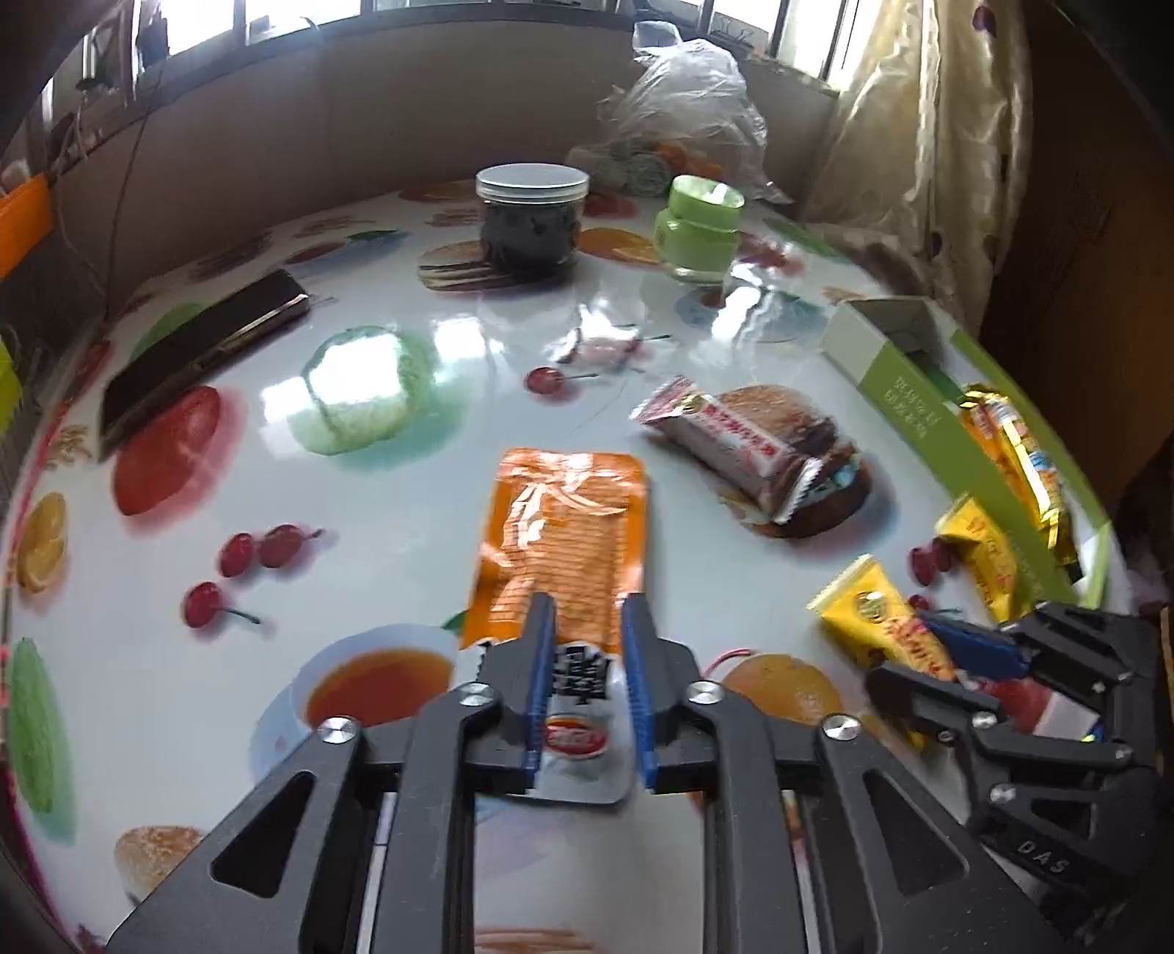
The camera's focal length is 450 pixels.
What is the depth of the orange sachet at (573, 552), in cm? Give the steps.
Actual size ≈ 5.3 cm
Endpoints: (481, 547), (643, 557)
Size in the image = √((643 − 481)² + (557 − 547)²) = 162 px
Distance from the camera = focal length × actual size ÷ size in the image = 450 × 5.3 ÷ 162 = 14.7 cm
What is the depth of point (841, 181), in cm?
52.7
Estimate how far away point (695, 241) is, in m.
0.252
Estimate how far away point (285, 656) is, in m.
0.116
